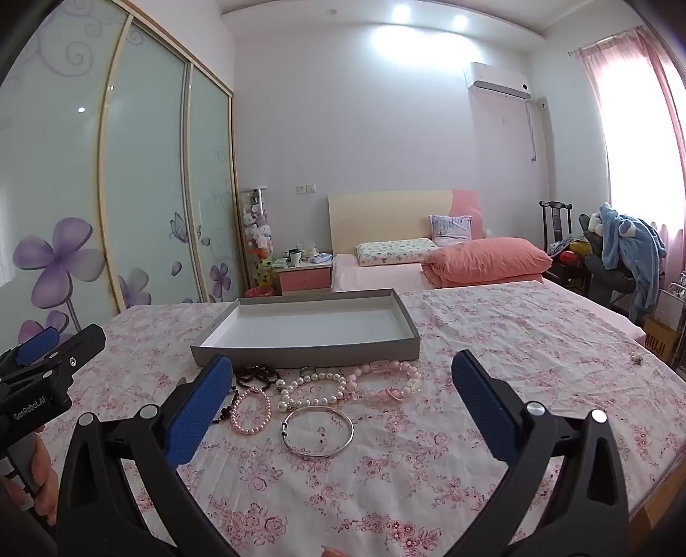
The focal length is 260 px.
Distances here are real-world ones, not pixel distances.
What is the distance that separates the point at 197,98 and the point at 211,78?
1.196 feet

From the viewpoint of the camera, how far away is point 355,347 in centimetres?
32.7

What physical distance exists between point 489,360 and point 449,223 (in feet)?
7.175

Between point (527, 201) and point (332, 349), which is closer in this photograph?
point (332, 349)

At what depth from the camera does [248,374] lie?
1.070 feet

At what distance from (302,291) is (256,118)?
1.761 metres

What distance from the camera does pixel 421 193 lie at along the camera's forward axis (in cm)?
233.0

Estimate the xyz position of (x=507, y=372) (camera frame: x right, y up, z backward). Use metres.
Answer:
(0.210, -0.120, -0.272)

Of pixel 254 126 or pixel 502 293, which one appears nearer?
pixel 502 293

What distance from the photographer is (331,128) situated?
2.227m

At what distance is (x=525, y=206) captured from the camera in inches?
94.82

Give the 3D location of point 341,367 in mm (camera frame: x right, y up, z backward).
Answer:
(-2, -119, -339)

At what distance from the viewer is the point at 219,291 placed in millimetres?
1944

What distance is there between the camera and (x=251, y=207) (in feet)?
7.331

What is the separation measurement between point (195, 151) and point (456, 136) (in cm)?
239.4

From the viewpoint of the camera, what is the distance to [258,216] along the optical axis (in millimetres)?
2235

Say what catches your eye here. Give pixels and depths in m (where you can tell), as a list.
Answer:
- table (492, 342): 0.345 m
- white pearl string (312, 387)
- pink chunky bead bracelet (386, 381)
- thin silver hoop bangle (318, 431)
- shallow grey box (299, 354): 0.331 m
- pink pearl bracelet (251, 411)
